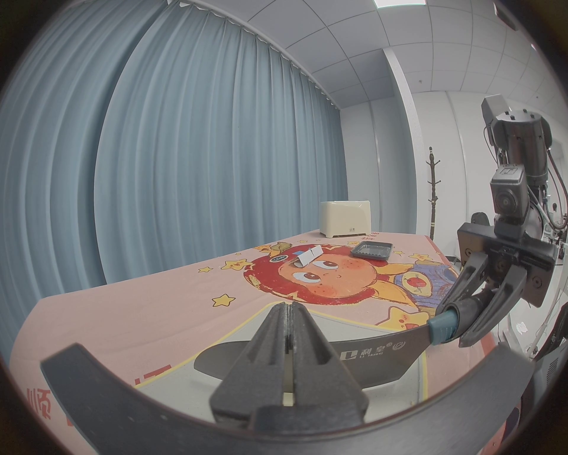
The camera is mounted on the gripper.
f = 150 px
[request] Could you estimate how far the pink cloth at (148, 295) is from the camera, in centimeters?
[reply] 21.0 cm
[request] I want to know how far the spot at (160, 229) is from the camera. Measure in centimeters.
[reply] 71.7 cm
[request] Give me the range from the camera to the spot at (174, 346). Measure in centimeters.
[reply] 11.9 cm
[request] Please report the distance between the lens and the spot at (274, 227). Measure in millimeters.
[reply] 1369 mm
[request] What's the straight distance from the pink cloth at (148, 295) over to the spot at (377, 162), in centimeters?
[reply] 310.3 cm
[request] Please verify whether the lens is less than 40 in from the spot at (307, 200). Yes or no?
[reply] no
